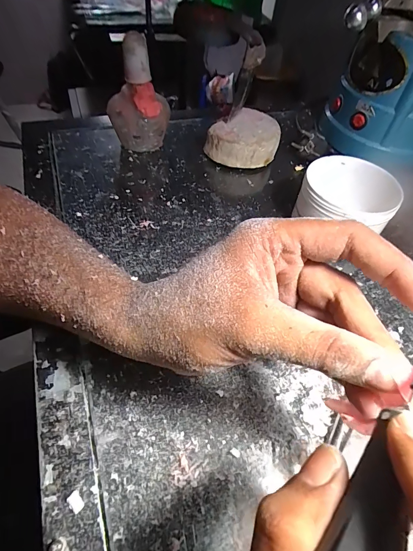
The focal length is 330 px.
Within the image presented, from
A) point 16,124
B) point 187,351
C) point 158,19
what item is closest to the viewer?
point 187,351

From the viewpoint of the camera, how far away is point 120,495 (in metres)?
0.196

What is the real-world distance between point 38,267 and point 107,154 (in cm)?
25.7

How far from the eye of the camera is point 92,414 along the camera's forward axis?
22.4 centimetres

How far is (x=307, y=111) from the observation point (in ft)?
1.726

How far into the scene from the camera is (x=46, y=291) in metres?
0.202

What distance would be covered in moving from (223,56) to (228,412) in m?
0.834

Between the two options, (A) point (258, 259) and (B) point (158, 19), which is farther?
(B) point (158, 19)

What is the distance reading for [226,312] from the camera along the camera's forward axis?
0.476 ft

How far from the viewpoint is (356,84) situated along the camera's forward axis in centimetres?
40.3

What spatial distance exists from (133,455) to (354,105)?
0.454 m

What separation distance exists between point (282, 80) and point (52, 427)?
1.002 m

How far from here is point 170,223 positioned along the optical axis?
1.136 ft

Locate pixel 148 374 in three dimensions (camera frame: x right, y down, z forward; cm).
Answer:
(-4.3, 7.4, 24.3)

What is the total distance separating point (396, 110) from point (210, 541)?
0.460 m

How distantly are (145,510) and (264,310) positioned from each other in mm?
147

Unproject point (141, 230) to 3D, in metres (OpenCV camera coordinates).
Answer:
(-0.067, -0.046, 0.335)

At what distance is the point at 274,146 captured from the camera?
0.404m

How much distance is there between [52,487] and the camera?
0.649ft

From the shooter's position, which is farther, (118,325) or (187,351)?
(118,325)

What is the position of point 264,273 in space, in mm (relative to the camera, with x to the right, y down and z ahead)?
(28, -1, 155)

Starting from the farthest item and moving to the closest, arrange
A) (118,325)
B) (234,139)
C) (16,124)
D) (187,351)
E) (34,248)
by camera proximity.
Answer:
(16,124) > (234,139) > (34,248) > (118,325) > (187,351)

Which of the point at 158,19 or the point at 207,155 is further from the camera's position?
the point at 158,19
